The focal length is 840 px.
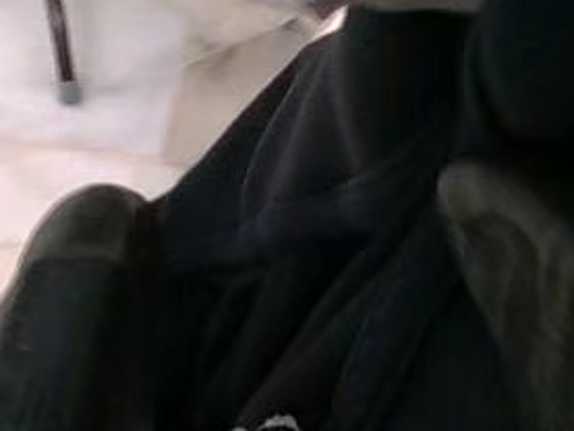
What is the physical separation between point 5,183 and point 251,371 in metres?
0.920

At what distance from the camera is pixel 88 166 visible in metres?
1.019

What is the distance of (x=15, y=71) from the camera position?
1.063 meters

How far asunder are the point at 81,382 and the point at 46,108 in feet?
3.407

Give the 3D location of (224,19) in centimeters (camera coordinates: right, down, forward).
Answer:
(-8.9, -27.7, 118.8)

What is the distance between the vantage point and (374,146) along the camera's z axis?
0.116m

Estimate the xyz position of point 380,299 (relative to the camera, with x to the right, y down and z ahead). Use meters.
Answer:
(0.011, 0.010, 0.106)

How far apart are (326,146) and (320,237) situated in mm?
13

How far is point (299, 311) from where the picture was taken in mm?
126

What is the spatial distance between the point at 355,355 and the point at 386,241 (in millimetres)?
16

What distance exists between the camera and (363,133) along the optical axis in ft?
0.382

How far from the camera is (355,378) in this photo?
0.358 ft

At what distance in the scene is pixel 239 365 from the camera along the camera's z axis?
12.8 centimetres

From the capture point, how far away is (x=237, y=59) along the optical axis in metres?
1.157

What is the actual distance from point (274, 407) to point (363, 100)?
1.75 inches

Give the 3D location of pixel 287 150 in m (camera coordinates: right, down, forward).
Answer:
(0.000, -0.010, 0.133)

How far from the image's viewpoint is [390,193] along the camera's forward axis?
0.114 m
